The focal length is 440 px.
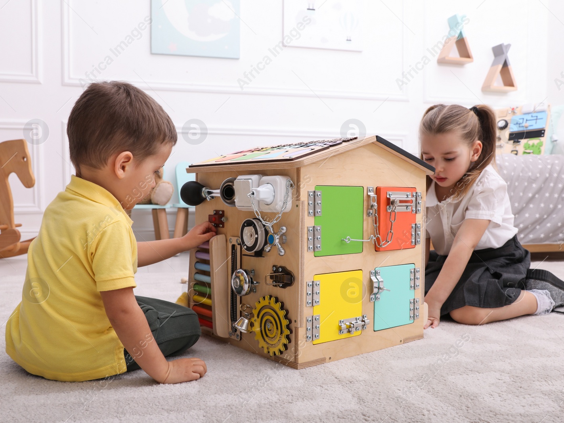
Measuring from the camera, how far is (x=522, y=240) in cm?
205

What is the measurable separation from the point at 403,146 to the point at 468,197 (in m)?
1.82

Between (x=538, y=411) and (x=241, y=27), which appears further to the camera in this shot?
(x=241, y=27)

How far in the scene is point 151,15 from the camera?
243 cm

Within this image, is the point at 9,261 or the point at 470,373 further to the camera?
the point at 9,261

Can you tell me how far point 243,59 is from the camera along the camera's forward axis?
102 inches

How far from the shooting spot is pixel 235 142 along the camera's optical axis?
8.53ft

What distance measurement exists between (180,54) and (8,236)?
1.30 meters

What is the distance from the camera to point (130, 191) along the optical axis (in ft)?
2.49

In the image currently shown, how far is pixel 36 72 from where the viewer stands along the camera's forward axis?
230 centimetres

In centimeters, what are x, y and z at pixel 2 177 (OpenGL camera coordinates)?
(-126, 15, -198)

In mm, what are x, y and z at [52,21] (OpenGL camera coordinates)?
(-1210, 1001, -2313)

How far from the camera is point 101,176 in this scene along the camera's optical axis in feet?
2.38

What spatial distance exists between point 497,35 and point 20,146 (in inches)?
119

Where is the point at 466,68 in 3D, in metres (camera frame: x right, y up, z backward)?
(1.25, 0.97, -3.04)

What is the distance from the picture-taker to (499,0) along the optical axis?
3066 mm

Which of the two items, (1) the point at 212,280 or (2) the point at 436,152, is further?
(2) the point at 436,152

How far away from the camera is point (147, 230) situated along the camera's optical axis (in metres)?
2.53

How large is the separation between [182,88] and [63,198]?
1902mm

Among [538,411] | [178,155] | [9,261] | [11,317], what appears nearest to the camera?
[538,411]

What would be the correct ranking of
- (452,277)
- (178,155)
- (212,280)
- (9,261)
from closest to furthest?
(212,280) < (452,277) < (9,261) < (178,155)

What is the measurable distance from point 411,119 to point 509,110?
0.57 meters

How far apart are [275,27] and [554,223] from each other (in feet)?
5.97
